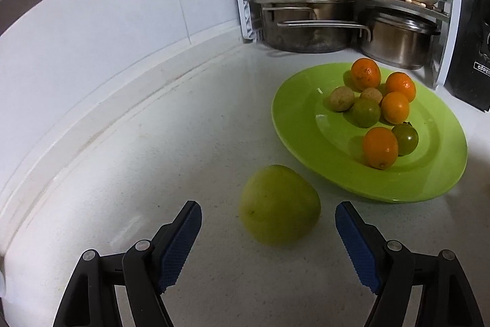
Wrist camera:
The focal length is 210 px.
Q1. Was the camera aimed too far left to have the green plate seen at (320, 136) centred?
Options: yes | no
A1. yes

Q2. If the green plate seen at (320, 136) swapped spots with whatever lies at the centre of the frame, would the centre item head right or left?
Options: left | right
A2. right

